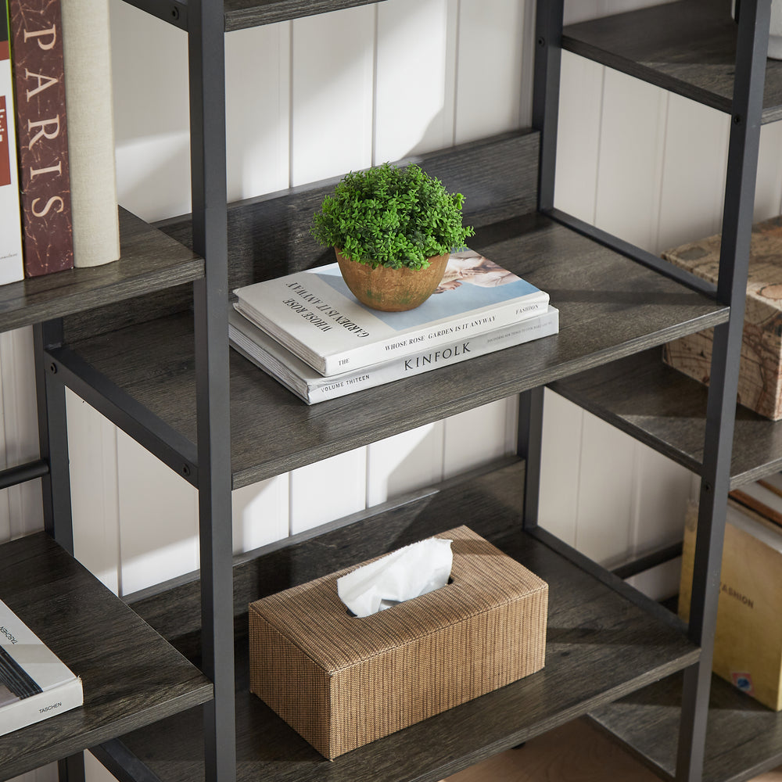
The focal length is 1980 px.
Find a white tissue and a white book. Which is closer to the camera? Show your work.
White tissue: pixel (397, 577), depth ≈ 190.6 cm
White book: pixel (378, 371), depth ≈ 170.0 cm
Comparison: 170.0 < 190.6
Answer: white book
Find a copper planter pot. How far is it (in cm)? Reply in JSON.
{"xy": [392, 283], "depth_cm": 170.7}
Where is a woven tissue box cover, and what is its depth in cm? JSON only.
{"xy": [397, 648], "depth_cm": 181.7}
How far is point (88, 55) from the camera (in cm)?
145.2
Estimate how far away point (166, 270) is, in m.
1.503
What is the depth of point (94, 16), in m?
1.445
